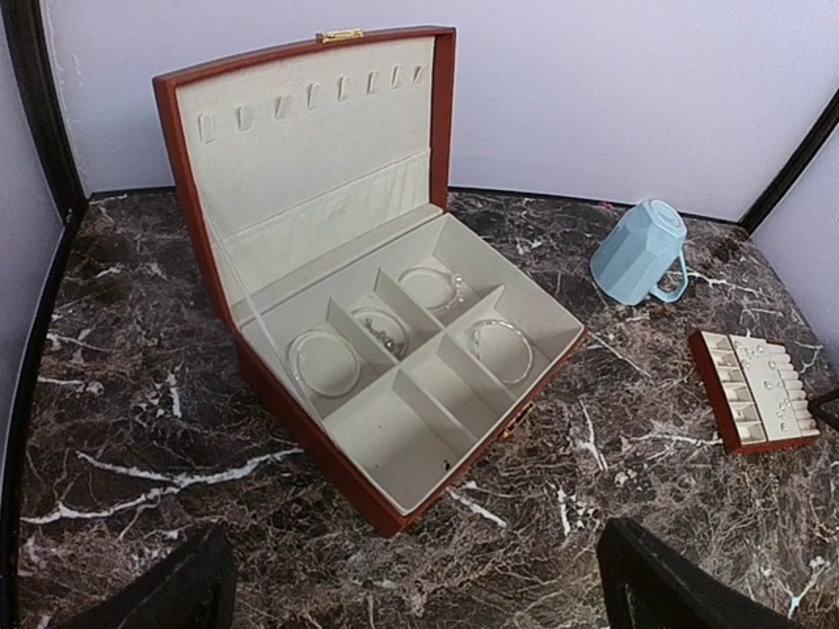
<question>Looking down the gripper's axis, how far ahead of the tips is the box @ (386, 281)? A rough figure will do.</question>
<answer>31cm.</answer>
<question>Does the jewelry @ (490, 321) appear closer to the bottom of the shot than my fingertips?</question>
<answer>No.</answer>
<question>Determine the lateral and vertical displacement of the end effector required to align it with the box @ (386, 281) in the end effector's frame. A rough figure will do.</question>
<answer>Left by 2cm / down by 4cm.</answer>
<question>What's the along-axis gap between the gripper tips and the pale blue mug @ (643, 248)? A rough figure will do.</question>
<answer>37cm.</answer>
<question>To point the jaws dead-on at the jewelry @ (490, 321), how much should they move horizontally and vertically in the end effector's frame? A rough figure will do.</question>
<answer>Right by 7cm / down by 9cm.</answer>
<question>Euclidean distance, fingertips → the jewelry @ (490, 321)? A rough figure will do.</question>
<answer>33cm.</answer>
